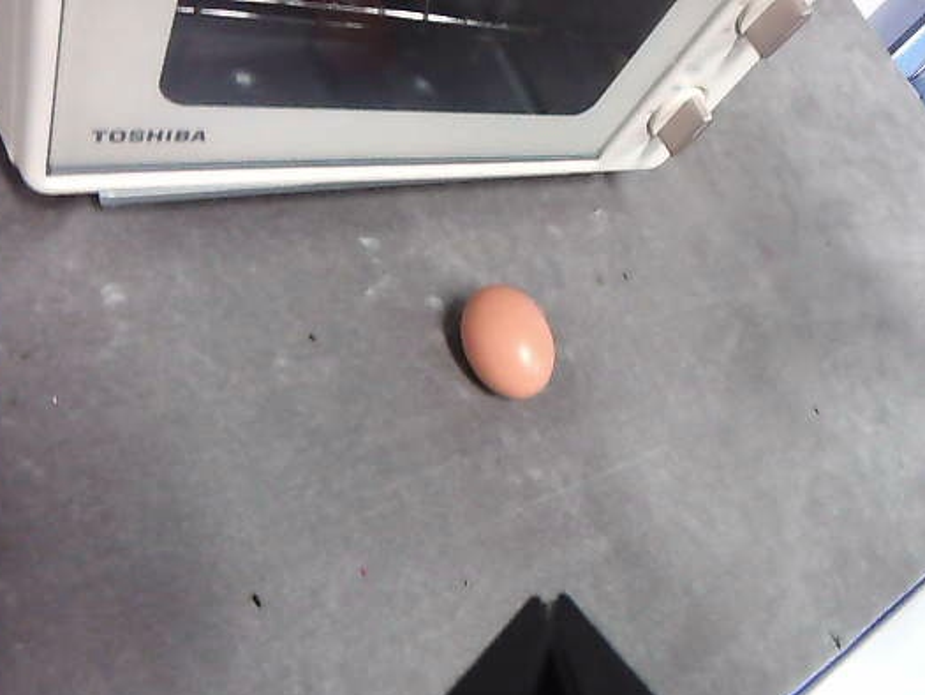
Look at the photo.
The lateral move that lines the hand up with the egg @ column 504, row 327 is 23mm left.
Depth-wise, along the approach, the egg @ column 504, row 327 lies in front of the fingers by 272mm.
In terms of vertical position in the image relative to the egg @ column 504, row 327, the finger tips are further down.
